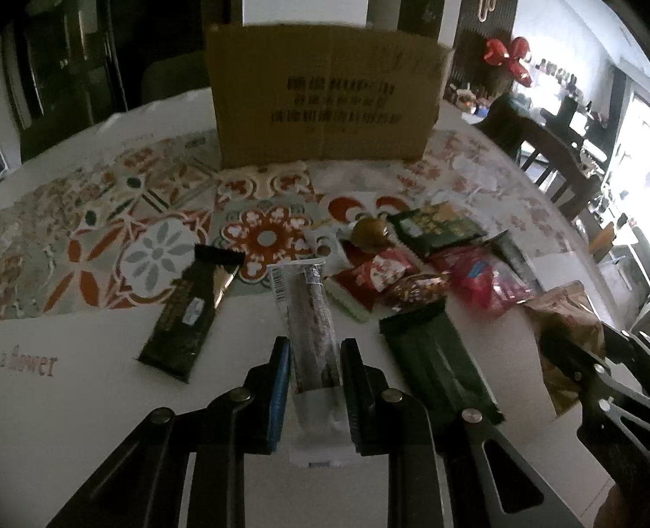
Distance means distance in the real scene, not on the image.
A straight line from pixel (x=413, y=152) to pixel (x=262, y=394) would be 30 centimeters long.
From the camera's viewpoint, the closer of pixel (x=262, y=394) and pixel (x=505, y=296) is pixel (x=262, y=394).
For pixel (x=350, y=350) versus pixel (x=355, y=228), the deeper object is pixel (x=355, y=228).
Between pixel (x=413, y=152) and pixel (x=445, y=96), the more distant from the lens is pixel (x=445, y=96).
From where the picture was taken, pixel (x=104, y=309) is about 15 centimeters away.
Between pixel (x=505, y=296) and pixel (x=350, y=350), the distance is 12 centimeters.
